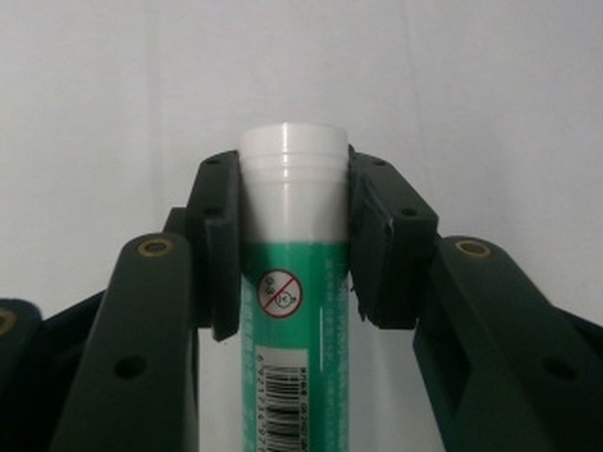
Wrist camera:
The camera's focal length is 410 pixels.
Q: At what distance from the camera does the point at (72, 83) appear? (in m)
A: 0.146 m.
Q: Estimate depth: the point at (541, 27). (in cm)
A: 15.5 cm.
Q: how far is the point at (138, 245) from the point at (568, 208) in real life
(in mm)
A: 137 mm.
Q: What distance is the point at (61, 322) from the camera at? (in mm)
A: 68 mm.
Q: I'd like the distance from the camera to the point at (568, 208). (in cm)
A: 14.3 cm.
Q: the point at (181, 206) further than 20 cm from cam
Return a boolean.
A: False
